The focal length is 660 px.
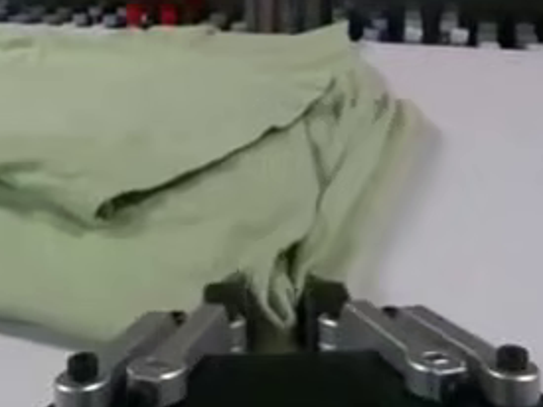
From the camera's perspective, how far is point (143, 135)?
0.359 metres

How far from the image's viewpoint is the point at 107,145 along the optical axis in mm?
347

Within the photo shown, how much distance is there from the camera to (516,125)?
1.248ft

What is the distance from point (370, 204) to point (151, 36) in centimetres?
29.4

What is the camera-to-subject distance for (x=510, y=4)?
1.306m

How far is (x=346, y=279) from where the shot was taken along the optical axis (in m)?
0.266

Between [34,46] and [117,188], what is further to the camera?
[34,46]

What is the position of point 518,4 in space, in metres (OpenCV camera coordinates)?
(0.500, -0.402, 1.304)

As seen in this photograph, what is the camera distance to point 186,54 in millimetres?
490

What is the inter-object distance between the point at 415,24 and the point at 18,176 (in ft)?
3.429

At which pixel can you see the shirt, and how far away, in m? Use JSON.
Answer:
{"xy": [18, 137], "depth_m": 0.362}

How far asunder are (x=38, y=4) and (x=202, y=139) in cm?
135.2

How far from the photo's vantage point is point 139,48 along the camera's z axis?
1.654 ft

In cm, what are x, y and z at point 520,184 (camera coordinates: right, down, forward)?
(12.2, -1.0, 32.4)

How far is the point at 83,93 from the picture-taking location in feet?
1.408

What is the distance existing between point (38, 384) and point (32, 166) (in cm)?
13.4

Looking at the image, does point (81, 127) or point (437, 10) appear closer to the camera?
point (81, 127)

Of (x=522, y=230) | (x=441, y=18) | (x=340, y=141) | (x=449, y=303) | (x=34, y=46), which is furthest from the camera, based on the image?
(x=441, y=18)
